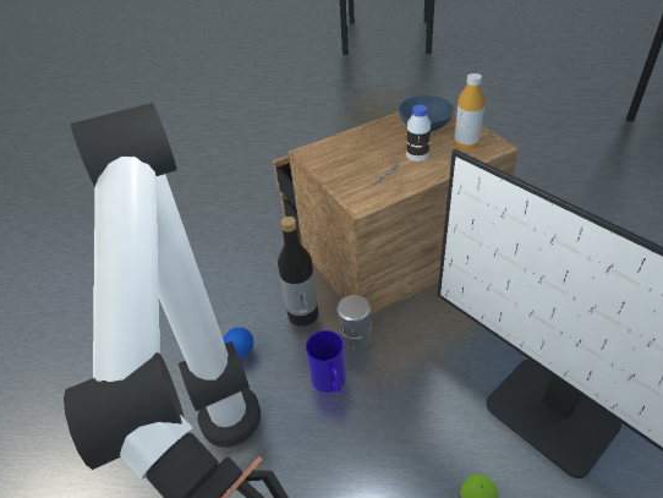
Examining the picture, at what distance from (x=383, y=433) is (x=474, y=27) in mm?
2151

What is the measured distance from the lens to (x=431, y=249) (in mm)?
1229

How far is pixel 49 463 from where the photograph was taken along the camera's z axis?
1.06 metres

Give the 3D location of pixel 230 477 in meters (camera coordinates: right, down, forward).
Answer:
(-0.112, 0.254, 0.589)

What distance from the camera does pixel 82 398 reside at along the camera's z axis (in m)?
0.57

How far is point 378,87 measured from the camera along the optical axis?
6.956 ft

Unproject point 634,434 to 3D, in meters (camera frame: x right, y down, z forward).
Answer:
(0.590, 0.362, 1.009)

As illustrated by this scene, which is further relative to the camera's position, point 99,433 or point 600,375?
point 600,375

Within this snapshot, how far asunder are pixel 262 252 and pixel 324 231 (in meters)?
0.29

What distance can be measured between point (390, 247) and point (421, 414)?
35.3 cm

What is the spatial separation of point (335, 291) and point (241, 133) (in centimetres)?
86.7

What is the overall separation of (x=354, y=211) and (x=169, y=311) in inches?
16.25

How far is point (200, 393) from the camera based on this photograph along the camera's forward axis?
934 mm

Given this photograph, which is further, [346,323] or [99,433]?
[346,323]

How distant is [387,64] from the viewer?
89.52 inches

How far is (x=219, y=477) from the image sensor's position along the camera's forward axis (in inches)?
23.06

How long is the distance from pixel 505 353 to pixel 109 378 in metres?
0.86

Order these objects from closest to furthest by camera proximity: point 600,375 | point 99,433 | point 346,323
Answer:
point 99,433
point 600,375
point 346,323

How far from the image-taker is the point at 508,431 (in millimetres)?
1034

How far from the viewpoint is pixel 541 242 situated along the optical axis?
834 millimetres

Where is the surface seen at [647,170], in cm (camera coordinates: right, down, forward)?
(99.5, -24.6, 160.4)

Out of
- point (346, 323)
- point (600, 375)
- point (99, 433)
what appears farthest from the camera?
point (346, 323)
